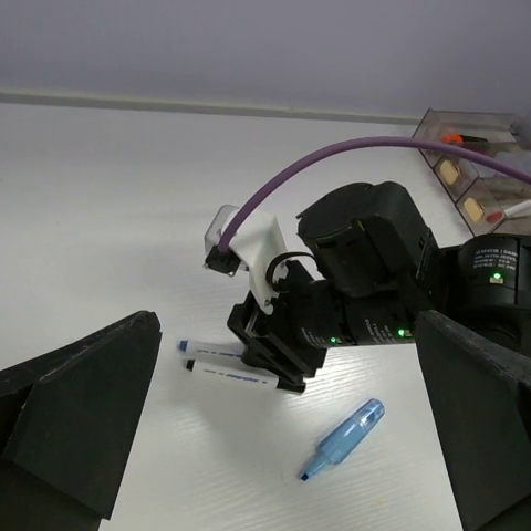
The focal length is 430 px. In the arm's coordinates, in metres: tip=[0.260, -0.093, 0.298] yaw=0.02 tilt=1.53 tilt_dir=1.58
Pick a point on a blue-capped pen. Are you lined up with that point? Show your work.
Blue-capped pen: at (337, 445)
Where the gripper would land if lowered straight down: (199, 480)
Offset right in the picture ≈ 0.126 m
Offset up in the picture ≈ 0.036 m
Picture right, in the arm's axes = (cos(yaw), sin(yaw)) = (cos(0.02), sin(0.02)) = (1.000, 0.020)
Picture up, in the arm's axes = (-sin(yaw), cos(yaw)) = (-0.020, 1.000)
Move = offset right × picture right + offset up × picture up = 0.126 × (1.000, 0.020) + 0.036 × (-0.020, 1.000) = (0.125, 0.039) m
Goal = tip + move = (0.260, -0.093) + (0.125, 0.039) = (0.385, -0.054) m
Distance to move = √(0.125² + 0.039²) = 0.131 m
Lined up (within 0.02 m)? 0.131 ≥ 0.02, so no
